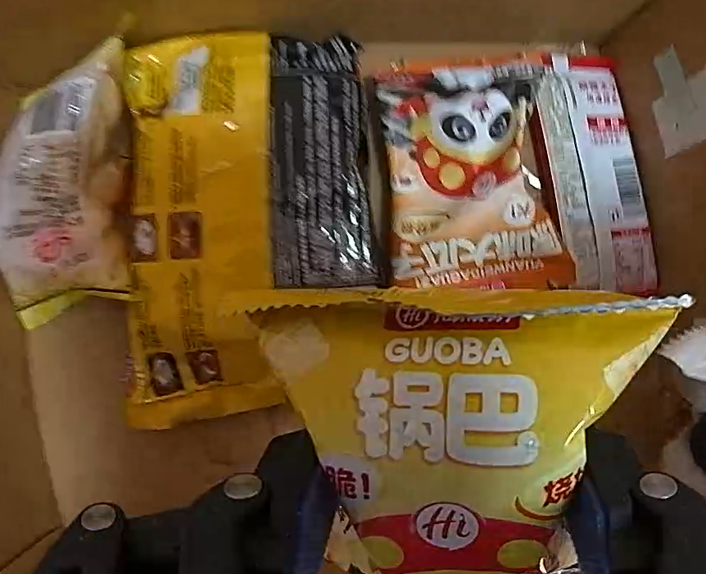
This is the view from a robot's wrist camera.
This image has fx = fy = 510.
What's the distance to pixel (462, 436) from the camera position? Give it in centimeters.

~7.4 cm.

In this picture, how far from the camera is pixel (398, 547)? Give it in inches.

~3.1 in.

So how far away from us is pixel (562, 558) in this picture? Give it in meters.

~0.080 m.

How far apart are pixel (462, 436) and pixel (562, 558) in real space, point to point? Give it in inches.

~1.4 in.

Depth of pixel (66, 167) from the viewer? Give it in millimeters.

~159 mm.

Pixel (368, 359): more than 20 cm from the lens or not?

No.

